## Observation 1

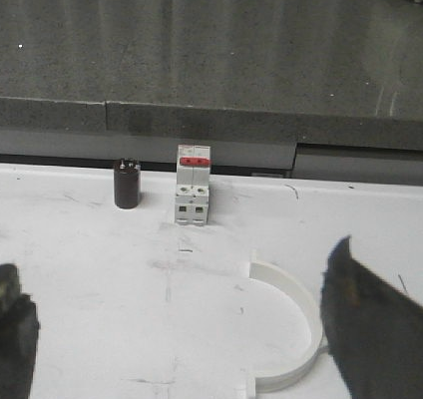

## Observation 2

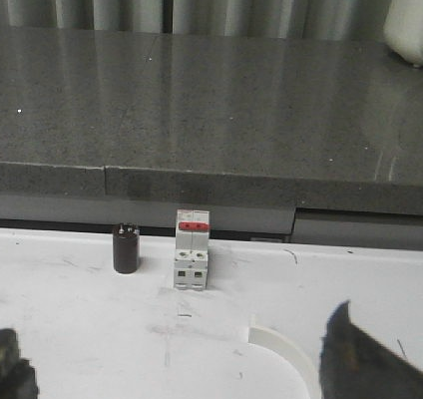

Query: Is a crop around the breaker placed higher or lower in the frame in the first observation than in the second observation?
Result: higher
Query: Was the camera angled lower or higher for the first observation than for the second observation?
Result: lower
